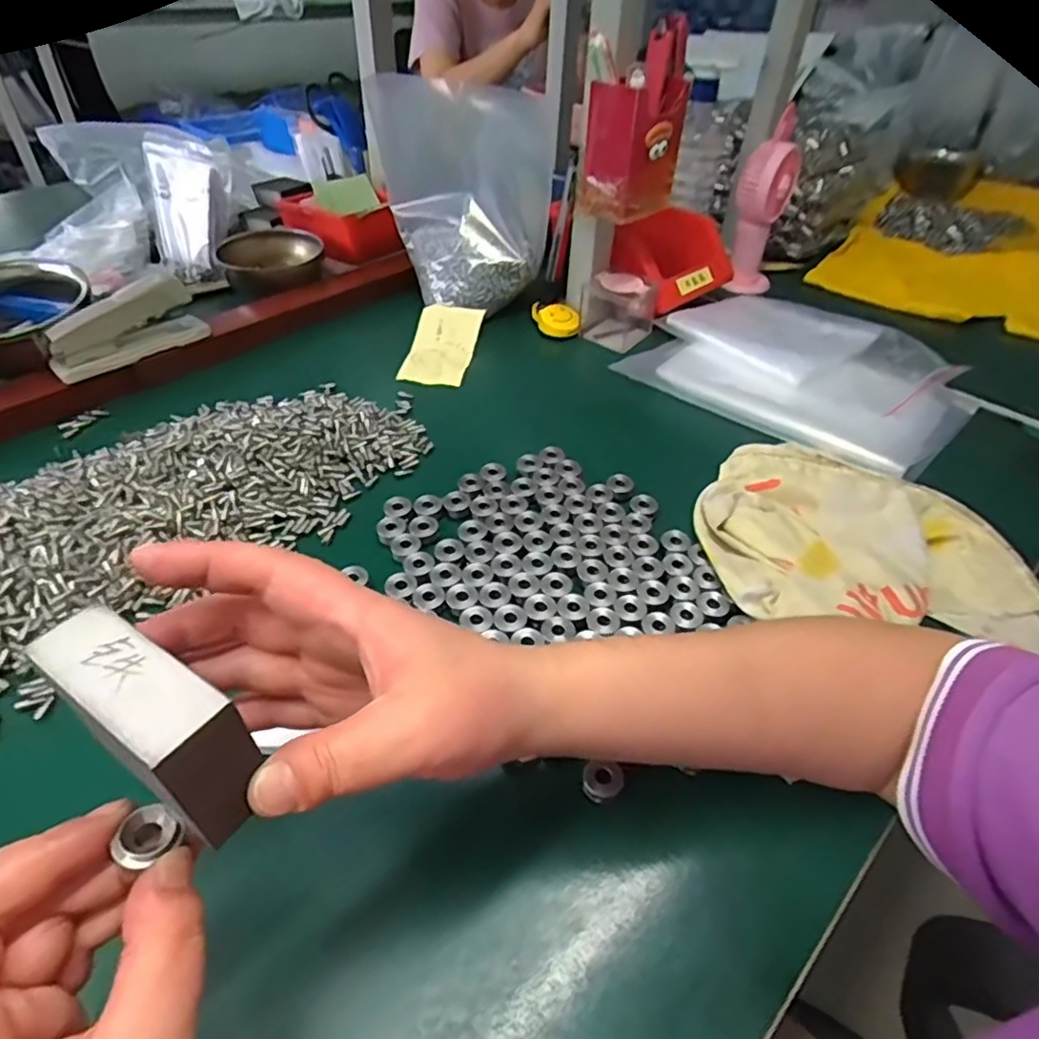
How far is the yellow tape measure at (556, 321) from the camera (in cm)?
66.4
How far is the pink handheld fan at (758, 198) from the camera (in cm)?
74.6
